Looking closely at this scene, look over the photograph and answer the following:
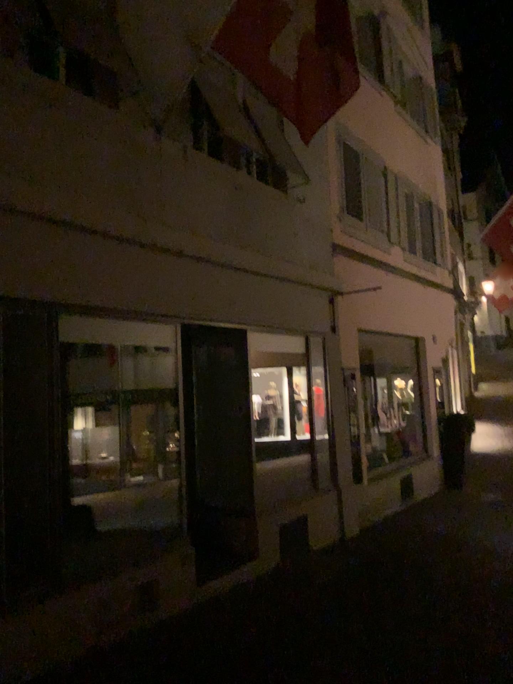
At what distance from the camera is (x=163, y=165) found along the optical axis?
193 inches

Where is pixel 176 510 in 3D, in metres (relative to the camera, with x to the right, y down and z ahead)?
(-0.65, 1.44, 4.67)

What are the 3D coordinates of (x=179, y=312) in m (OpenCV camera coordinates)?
(-0.65, -0.19, 4.84)

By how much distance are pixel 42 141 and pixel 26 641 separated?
316cm

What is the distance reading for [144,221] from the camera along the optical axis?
15.1 ft

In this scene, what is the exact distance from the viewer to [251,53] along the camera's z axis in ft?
14.1

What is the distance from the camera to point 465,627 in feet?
13.9

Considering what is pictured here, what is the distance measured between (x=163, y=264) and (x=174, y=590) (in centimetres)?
262

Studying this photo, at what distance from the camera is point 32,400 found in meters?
3.62

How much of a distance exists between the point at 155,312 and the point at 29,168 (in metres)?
1.45

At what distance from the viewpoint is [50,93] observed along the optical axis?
3945 millimetres

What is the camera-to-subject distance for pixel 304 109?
12.8ft

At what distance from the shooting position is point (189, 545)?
4676mm

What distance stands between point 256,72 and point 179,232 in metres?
1.42

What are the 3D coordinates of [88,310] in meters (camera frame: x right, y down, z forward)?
(-1.20, -0.18, 4.09)

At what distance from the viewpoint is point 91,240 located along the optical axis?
412 cm
